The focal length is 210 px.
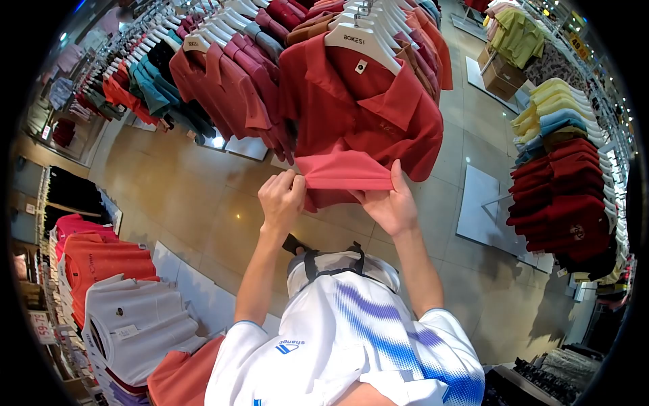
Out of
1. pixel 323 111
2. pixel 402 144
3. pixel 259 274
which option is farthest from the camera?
pixel 323 111

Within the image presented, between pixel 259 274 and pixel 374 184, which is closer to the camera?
pixel 374 184

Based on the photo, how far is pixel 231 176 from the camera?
1.69 metres

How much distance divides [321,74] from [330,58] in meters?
0.04

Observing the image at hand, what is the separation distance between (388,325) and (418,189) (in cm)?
147.2

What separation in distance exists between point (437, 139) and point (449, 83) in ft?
1.14

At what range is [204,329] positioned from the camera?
123.0cm

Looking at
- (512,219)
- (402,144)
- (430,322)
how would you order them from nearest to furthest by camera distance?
(430,322) < (402,144) < (512,219)

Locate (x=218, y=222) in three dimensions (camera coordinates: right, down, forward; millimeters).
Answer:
(-938, 131, 1584)

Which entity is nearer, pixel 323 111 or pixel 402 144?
pixel 402 144

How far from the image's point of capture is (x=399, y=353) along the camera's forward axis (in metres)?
0.21

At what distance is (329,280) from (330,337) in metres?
0.17

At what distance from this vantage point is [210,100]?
586mm

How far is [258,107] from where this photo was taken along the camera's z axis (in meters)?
0.43

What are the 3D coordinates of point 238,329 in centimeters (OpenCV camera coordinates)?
(-15.7, 21.5, 29.3)

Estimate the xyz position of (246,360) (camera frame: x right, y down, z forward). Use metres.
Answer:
(-0.114, 0.214, 0.213)

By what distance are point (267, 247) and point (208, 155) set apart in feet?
6.12

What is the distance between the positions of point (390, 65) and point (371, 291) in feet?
1.38

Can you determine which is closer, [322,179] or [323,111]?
[322,179]

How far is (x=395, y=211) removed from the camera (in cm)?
32.9

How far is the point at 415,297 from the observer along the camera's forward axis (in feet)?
1.23

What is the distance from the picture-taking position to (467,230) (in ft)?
4.87

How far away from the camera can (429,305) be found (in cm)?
36.5
